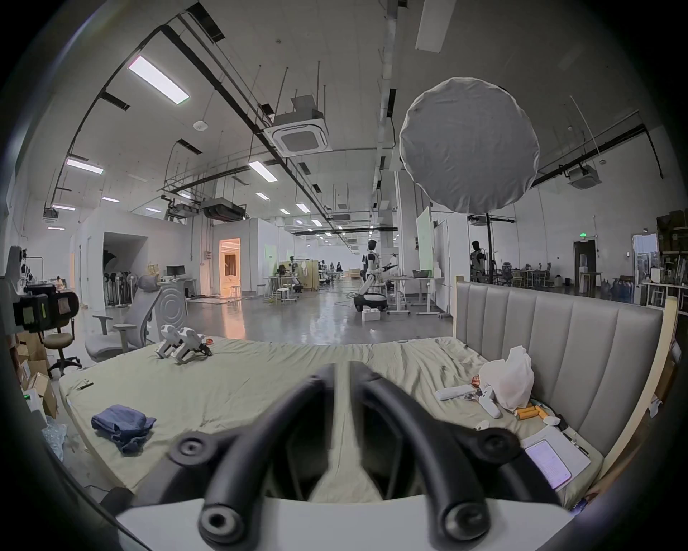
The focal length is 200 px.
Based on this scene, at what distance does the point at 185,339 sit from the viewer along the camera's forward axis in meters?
0.84

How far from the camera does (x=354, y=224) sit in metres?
8.22

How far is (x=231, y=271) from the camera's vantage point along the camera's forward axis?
23.506 feet

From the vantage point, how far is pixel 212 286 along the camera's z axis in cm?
691.4

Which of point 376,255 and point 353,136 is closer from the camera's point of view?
point 376,255

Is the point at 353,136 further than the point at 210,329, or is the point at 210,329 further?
the point at 353,136

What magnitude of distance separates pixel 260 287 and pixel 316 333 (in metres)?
4.74

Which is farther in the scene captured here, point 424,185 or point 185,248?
point 185,248

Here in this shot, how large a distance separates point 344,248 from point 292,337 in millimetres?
5654

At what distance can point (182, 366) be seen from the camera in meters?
0.75

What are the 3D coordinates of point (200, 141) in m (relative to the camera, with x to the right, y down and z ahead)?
(-4.614, -4.324, 4.531)

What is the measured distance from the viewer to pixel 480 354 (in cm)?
79.5

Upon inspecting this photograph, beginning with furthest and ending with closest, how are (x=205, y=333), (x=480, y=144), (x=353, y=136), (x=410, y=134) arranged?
1. (x=353, y=136)
2. (x=205, y=333)
3. (x=410, y=134)
4. (x=480, y=144)

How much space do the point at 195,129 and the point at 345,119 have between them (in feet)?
14.93

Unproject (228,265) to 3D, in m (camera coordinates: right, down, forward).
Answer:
(-4.497, -0.389, 7.133)

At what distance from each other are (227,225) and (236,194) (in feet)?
4.34

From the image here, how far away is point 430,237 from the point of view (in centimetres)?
382.4

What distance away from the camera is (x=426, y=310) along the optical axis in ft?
13.00

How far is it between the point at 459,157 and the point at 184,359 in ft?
6.15

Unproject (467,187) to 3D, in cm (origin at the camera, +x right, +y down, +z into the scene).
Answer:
(73.4, -52.9, 100.3)

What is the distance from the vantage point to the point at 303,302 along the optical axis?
18.891 feet

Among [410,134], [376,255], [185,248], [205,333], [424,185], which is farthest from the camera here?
[185,248]

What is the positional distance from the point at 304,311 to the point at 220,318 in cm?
194.2
